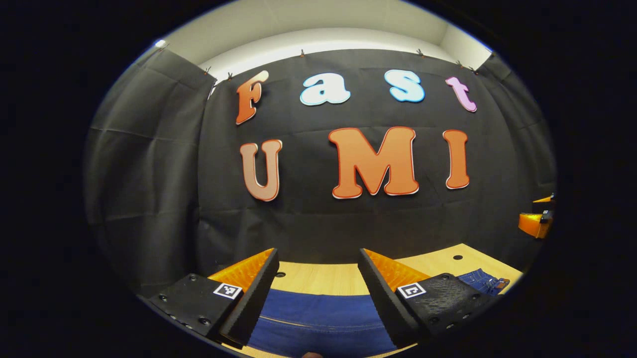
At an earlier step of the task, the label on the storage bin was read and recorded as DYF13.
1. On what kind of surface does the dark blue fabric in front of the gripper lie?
A light wooden tabletop
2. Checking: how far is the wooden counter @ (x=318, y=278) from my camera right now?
60.1cm from the camera.
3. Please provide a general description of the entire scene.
A fisheye view shows a gripper with two orange-and-black fingers above a light wooden surface partly covered by dark blue fabric. Behind it, a black curtain displays large decorative letters reading "Fast UMI". Another orange object is partly visible at the right edge.
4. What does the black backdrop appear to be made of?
Fabric
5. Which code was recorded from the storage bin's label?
DYF13
